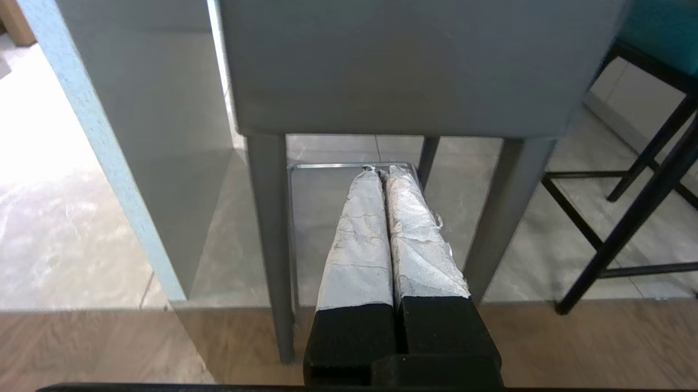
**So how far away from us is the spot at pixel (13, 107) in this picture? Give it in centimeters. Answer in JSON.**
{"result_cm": 133.1}

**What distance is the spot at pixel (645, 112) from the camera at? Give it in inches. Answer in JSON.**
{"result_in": 51.0}

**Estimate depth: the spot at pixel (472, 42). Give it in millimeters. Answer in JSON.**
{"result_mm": 336}

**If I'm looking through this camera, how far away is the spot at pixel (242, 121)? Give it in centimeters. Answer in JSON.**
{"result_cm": 37.1}

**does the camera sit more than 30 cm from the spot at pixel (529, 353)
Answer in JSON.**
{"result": true}

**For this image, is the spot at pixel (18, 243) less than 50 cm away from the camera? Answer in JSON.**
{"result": false}

